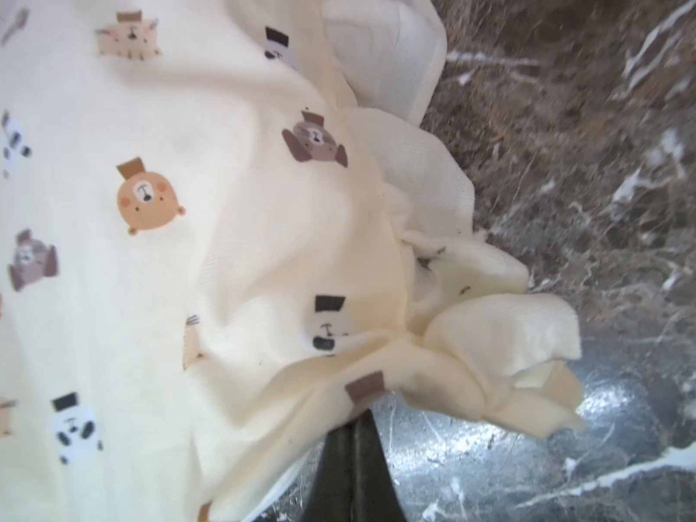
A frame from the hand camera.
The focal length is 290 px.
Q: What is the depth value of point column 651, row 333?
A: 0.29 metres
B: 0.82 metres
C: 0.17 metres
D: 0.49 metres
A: C
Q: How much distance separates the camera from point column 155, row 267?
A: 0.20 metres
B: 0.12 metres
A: B
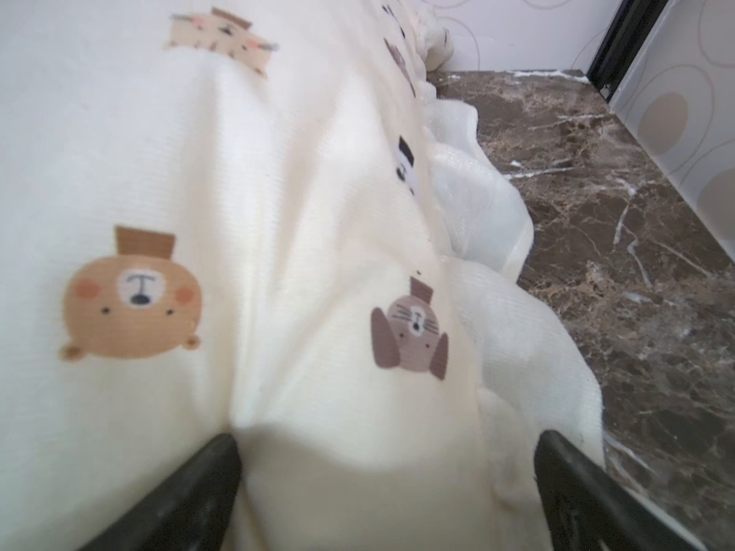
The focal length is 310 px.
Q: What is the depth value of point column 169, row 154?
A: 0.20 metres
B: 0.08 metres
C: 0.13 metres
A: B
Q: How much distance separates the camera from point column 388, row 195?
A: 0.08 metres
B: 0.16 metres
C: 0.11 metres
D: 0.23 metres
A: C
